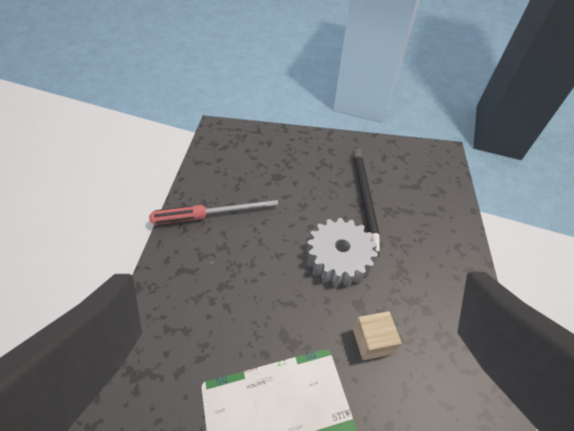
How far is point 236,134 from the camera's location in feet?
1.26

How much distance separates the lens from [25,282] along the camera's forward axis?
0.28 m

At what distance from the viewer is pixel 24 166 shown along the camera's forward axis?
0.35 meters

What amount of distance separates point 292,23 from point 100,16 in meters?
1.08

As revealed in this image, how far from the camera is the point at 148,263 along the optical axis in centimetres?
28.7

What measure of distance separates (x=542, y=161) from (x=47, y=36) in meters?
2.39

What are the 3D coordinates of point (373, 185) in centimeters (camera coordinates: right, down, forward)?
(8.1, -2.8, 34.5)

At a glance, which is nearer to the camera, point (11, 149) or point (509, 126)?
point (11, 149)

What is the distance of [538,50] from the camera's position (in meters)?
1.12

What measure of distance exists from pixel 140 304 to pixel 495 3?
2.87 meters

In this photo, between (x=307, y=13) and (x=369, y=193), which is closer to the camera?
(x=369, y=193)

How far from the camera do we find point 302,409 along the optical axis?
0.23 metres

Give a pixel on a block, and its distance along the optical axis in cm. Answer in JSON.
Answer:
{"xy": [377, 335], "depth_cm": 23.4}

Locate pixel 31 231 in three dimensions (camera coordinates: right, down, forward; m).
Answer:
(-0.212, 0.013, 0.306)

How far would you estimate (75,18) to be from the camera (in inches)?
80.27

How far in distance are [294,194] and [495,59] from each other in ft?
6.67

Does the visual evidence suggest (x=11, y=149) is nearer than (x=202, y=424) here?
No

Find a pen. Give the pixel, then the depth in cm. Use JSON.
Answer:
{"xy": [366, 197], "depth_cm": 32.4}

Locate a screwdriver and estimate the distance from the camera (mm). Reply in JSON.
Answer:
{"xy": [196, 212], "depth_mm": 306}

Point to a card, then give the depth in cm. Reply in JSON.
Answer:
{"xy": [280, 398], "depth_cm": 22.9}

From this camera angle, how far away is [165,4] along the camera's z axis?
218.3 centimetres

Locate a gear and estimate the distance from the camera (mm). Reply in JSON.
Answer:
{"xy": [338, 261], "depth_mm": 272}
